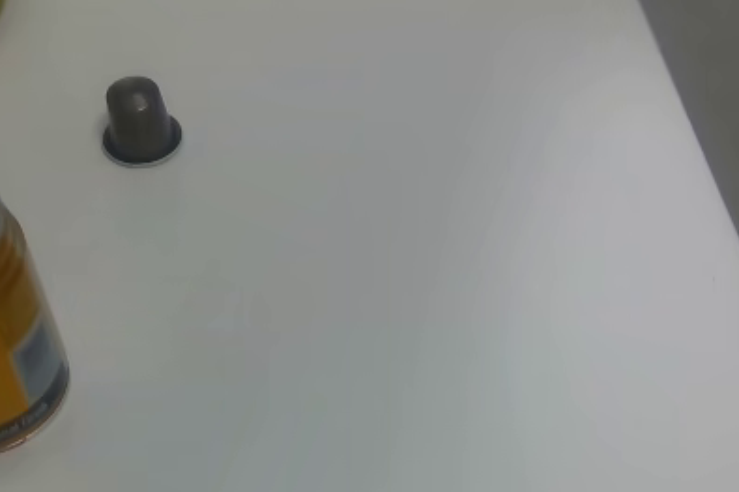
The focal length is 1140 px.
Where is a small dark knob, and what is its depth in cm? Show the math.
Position in the image: (143, 137)
Edge pixels: (142, 77), (142, 165)
Size in the image = 165 - 77 = 88 px
Physical size ≈ 3.9 cm
Depth = focal length × physical size / size in the image = 1140 × 3.9 / 88 = 50.5 cm
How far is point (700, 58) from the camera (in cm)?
92.3
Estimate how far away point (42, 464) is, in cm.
42.3
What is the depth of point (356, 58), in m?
0.57
